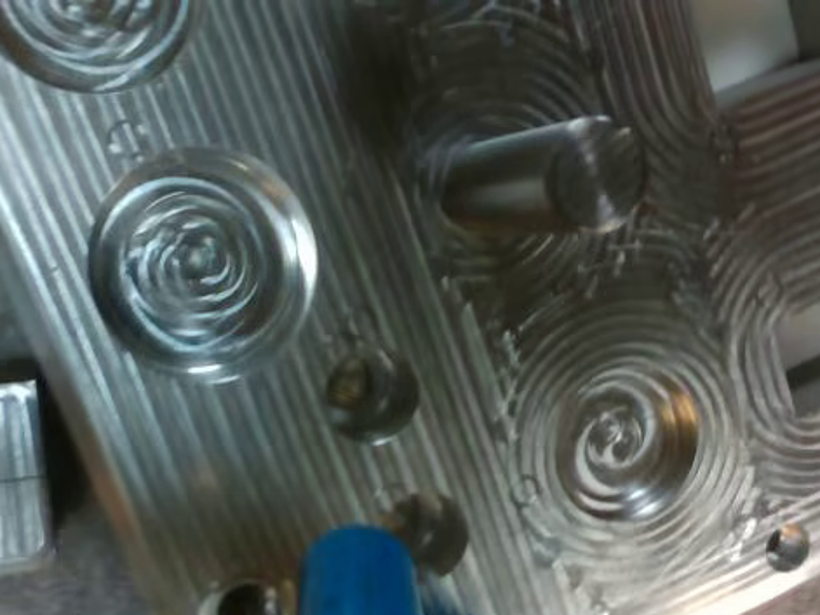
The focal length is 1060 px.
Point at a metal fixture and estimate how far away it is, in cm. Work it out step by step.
Position in the image: (568, 175)
Endpoints: (542, 128), (543, 231)
Apparent size = sqrt((543 - 542)^2 + (231 - 128)^2) = 103 px
True size: about 1.5 cm
Distance = focal length * true size / apparent size = 1060 * 1.5 / 103 = 15.4 cm
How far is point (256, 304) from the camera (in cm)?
19.3
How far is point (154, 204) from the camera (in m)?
0.18
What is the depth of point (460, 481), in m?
0.20
